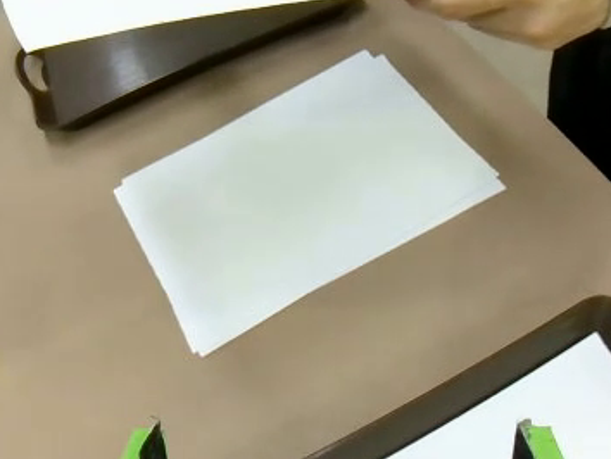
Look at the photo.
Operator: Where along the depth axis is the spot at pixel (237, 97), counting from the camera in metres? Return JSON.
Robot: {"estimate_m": 0.629}
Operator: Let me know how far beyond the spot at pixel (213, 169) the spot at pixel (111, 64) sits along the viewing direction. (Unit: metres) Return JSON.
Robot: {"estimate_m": 0.119}
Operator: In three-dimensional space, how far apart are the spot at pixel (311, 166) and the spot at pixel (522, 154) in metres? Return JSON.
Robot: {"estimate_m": 0.191}
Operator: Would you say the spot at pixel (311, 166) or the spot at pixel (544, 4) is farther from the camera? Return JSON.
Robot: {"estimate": "spot at pixel (311, 166)"}
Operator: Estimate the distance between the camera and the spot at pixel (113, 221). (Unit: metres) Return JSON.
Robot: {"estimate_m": 0.565}
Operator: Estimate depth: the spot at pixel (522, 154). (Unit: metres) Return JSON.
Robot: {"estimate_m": 0.532}
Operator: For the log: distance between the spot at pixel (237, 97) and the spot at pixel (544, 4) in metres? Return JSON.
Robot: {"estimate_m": 0.360}
